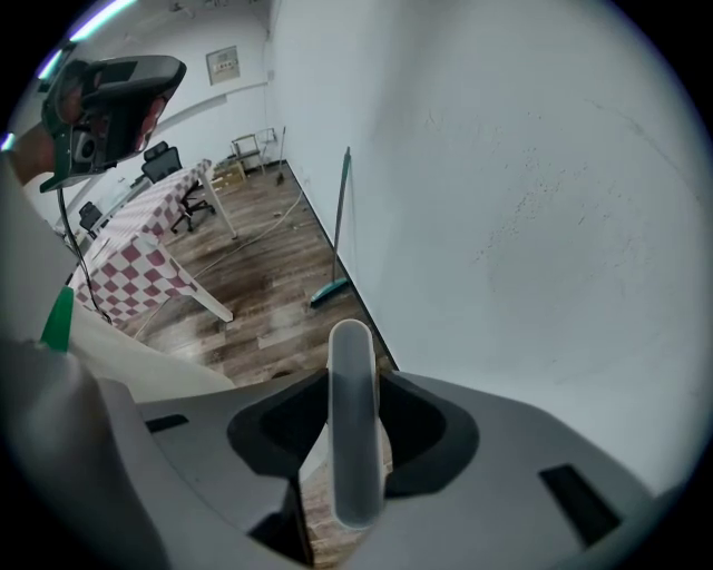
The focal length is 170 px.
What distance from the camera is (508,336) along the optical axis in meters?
0.223

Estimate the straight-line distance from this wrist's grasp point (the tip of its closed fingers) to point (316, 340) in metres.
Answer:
0.847

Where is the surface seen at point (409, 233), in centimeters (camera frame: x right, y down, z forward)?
(13.3, -13.9, 39.7)

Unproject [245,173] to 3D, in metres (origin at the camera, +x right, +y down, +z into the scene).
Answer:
(-1.884, -1.987, 2.239)

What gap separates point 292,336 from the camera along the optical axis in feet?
2.951

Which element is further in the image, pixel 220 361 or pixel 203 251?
pixel 203 251

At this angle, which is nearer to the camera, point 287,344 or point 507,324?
point 507,324

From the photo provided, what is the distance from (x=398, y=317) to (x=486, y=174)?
1.711 ft

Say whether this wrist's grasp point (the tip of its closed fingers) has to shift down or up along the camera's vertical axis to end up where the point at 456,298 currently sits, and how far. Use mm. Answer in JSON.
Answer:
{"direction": "up", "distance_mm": 32}

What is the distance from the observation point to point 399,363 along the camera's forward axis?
751 mm

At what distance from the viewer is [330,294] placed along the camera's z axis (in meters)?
1.056

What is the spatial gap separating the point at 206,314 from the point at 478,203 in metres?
1.449

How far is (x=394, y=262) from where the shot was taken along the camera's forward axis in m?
0.512

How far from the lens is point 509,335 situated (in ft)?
0.726

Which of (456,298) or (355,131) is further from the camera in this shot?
(355,131)

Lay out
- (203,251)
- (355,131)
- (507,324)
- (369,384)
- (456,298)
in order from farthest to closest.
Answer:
(203,251) > (355,131) > (456,298) > (507,324) > (369,384)

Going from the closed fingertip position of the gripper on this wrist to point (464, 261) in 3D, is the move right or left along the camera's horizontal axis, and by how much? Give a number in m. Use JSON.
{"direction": "right", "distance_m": 0.206}

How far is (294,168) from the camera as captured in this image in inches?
70.29

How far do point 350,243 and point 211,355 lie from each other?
106.0 cm

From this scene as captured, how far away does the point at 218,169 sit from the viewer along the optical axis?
187.8 centimetres

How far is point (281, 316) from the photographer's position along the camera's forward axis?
37.95 inches

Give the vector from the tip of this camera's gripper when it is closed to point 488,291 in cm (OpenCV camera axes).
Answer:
(23.4, -4.9, 13.8)

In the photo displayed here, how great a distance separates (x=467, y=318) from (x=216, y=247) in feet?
6.095

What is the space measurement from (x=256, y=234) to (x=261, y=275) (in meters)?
0.521

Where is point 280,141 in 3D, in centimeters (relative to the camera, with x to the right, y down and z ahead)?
(-120.0, -233.8, 203.1)

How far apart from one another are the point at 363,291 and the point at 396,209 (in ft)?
1.728

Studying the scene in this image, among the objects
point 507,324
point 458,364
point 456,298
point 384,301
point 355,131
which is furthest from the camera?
point 384,301
